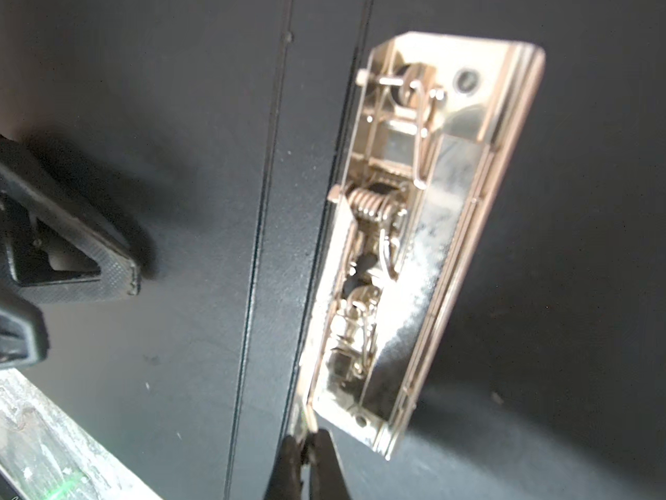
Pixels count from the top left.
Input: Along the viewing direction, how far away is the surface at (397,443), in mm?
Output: 97 millimeters
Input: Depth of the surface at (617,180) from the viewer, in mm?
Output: 67 millimeters
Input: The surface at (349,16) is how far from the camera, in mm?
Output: 77 millimeters
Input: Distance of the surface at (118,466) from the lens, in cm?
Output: 19 centimeters
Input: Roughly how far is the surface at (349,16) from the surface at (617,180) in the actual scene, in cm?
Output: 6 centimeters
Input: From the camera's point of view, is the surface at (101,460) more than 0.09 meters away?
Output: yes
